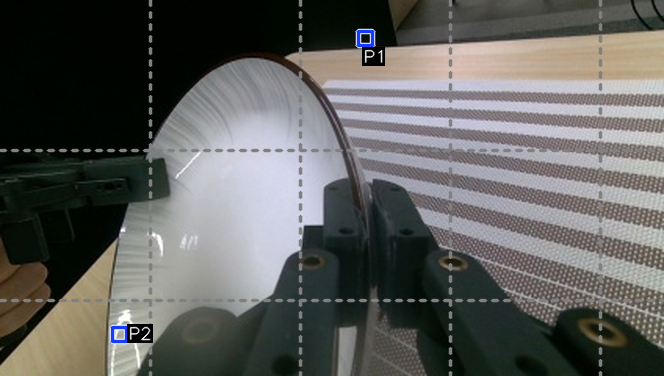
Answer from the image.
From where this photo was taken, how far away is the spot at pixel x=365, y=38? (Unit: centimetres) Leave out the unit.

135.5

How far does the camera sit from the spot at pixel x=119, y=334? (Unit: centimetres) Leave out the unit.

18.4

